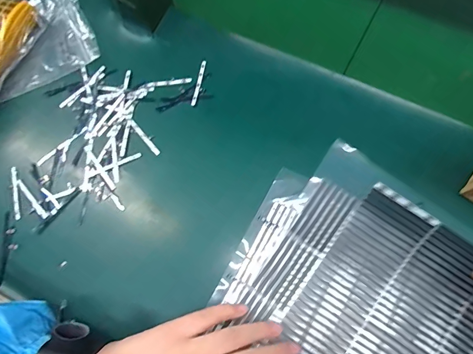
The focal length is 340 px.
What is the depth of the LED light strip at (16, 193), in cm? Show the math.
Edges: (14, 167), (17, 221)
Real size ≈ 5.5 cm
Apparent size = sqrt((17 - 14)^2 + (221 - 167)^2) = 54 px
Distance from the camera = focal length * real size / apparent size = 340 * 5.5 / 54 = 34.6 cm
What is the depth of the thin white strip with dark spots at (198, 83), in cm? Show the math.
Edges: (205, 60), (193, 106)
Real size ≈ 5.4 cm
Apparent size = sqrt((205 - 193)^2 + (106 - 60)^2) = 48 px
Distance from the camera = focal length * real size / apparent size = 340 * 5.4 / 48 = 38.3 cm
